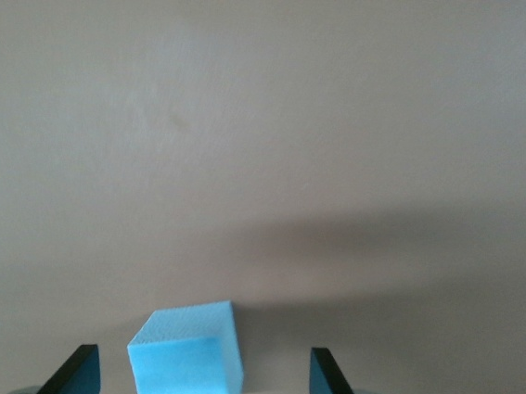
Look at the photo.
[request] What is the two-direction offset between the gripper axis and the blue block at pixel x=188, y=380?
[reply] 14 mm left, then 38 mm down
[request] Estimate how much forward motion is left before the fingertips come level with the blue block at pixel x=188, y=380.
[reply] 44 mm
